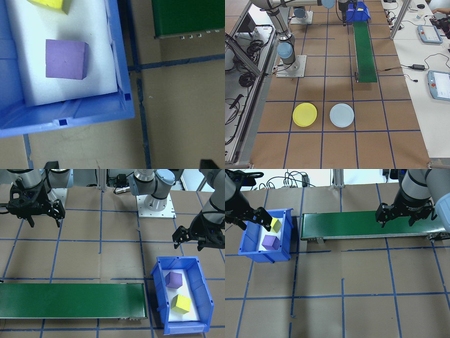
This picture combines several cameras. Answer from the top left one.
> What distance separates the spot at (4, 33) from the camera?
0.380 m
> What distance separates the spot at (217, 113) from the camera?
0.468 m
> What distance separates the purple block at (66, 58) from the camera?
0.358 m
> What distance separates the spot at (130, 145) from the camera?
0.473 m
